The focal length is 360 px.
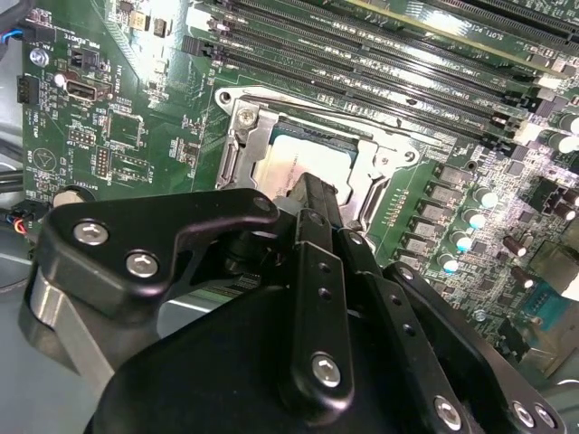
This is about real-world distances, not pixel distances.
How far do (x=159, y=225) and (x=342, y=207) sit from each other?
0.389ft

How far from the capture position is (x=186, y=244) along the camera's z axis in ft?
0.29

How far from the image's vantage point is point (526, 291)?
21.0cm

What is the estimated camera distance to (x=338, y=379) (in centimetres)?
6.2

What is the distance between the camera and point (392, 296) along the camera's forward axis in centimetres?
9.5

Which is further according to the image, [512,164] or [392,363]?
[512,164]

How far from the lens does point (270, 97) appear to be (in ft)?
0.56

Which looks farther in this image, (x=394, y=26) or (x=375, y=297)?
(x=394, y=26)

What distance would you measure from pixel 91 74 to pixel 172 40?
0.04 meters

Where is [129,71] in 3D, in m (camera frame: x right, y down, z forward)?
(-0.075, -0.068, 0.169)

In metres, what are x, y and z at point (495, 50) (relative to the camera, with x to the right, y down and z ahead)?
(0.092, -0.074, 0.158)

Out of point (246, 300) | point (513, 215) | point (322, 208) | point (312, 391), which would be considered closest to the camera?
point (312, 391)

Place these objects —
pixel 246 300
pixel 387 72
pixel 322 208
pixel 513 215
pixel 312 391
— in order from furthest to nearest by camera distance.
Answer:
pixel 513 215 → pixel 387 72 → pixel 322 208 → pixel 246 300 → pixel 312 391

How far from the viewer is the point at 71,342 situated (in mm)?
68

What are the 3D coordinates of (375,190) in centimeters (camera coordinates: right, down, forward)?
(4.5, -1.3, 18.3)

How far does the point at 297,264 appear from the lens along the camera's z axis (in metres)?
0.09

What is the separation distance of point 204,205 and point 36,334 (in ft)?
0.15

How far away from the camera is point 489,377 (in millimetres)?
85

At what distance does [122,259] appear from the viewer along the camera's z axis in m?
0.07

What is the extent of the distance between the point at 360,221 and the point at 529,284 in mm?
100

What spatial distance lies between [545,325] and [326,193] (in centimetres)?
16.4

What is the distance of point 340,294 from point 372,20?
127mm

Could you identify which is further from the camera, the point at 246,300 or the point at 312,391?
the point at 246,300
